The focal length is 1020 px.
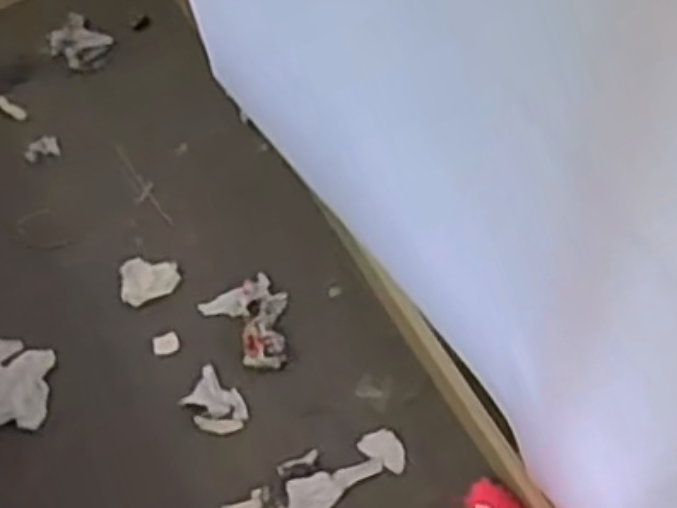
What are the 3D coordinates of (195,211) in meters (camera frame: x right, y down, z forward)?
(-0.213, -0.063, 1.540)

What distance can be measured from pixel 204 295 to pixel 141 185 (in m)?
0.229

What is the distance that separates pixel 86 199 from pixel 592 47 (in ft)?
3.730

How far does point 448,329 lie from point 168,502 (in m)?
0.447

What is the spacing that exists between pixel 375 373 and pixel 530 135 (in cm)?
72.2

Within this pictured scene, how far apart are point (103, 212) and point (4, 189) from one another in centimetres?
17.5

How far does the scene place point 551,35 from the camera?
613 millimetres

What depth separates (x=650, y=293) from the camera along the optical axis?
2.086ft

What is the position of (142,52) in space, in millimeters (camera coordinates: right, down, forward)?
(-323, -332, 1719)

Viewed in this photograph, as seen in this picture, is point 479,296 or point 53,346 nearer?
point 479,296

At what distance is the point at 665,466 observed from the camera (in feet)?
2.555

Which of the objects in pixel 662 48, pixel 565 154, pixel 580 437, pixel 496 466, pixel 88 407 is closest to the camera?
pixel 662 48

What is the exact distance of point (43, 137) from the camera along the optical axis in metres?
1.651

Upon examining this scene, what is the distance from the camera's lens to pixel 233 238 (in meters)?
1.506

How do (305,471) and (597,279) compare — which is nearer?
(597,279)

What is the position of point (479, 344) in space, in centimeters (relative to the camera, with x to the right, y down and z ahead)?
(14.8, 9.5, 106.0)

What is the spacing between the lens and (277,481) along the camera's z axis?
129.4 cm

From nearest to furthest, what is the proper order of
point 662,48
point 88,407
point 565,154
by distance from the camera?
point 662,48, point 565,154, point 88,407

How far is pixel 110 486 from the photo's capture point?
1328mm

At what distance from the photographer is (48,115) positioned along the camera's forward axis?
1672 millimetres

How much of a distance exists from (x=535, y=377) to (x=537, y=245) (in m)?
0.217

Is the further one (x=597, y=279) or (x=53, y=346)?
(x=53, y=346)

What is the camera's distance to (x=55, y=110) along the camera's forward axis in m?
1.676
